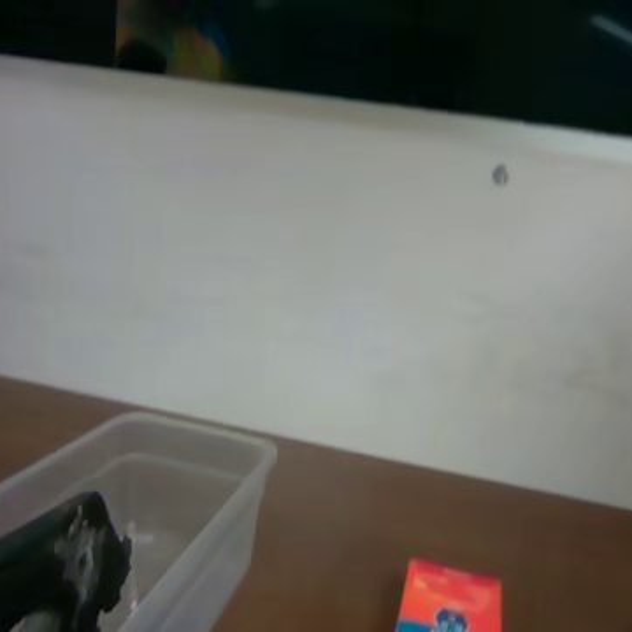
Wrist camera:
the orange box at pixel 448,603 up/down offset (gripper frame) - down 265 millimeters
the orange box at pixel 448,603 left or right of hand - right
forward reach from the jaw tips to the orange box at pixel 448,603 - 196 millimeters
